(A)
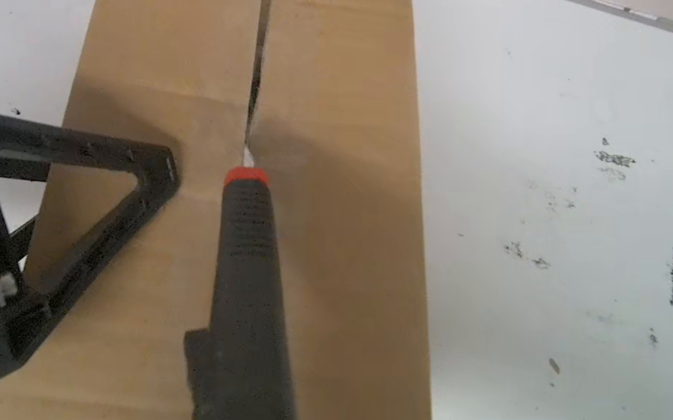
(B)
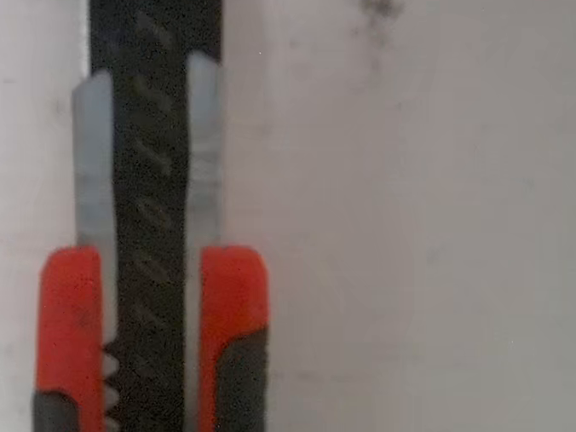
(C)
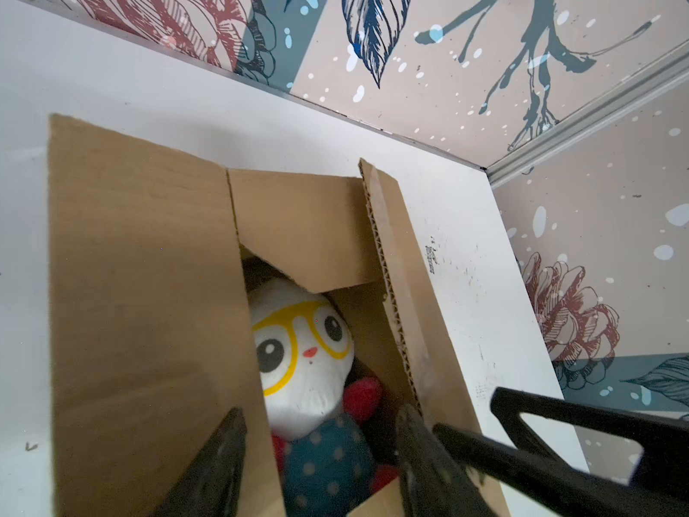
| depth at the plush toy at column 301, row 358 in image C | 7.5 in. |
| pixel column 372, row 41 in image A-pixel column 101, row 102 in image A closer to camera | Pixel column 101, row 102 in image A. |
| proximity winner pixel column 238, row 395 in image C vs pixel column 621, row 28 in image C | Pixel column 238, row 395 in image C. |
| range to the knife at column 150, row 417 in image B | 2.9 in. |
